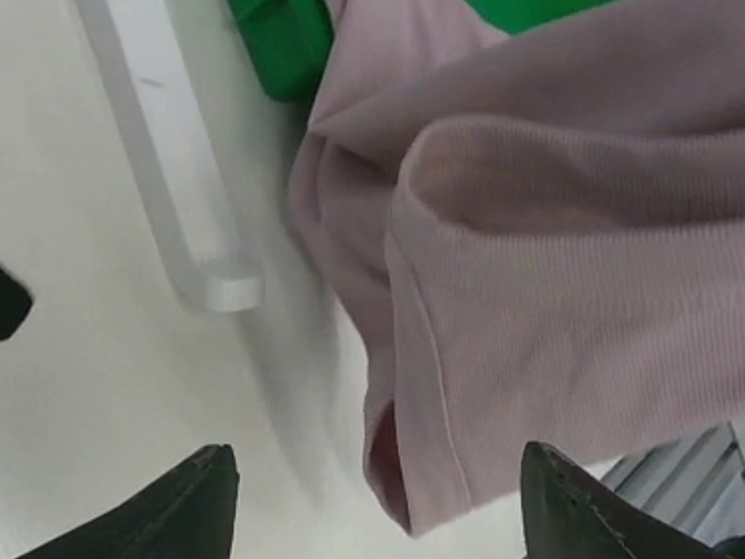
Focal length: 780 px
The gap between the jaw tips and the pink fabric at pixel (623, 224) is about 12.0 cm.
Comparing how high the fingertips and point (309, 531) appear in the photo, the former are higher.
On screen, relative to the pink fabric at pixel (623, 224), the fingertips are lower.
